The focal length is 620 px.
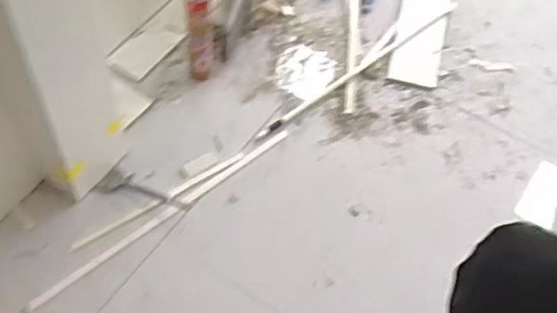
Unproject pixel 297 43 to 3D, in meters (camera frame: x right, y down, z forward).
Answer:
(0.047, -0.286, 1.625)

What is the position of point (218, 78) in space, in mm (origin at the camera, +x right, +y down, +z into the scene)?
(-150, -195, 1567)

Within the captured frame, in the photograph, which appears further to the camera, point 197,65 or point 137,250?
point 197,65

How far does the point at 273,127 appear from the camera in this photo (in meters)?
1.525

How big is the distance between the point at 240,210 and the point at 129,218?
25.4 centimetres

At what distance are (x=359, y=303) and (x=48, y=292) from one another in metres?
0.665

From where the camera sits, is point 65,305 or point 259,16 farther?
point 259,16

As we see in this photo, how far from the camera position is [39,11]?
38.55 inches

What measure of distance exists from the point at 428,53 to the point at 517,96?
23.6cm

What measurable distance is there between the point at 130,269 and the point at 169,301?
0.373 feet

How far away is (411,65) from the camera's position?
1617 mm

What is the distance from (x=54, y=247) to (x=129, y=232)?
0.553 feet

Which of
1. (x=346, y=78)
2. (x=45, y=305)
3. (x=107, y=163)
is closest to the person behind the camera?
(x=45, y=305)

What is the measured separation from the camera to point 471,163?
1.508 meters

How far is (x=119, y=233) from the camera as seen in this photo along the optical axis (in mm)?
1373

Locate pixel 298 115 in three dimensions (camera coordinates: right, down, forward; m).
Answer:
(0.048, -0.100, 1.547)

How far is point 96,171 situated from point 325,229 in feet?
1.748

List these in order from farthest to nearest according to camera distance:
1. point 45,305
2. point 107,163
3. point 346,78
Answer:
point 346,78, point 107,163, point 45,305

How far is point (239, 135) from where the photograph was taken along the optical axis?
58.95 inches

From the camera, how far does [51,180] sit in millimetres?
1435

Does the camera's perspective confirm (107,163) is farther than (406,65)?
No

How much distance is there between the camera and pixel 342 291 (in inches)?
53.47

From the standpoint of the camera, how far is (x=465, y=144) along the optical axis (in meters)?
1.520
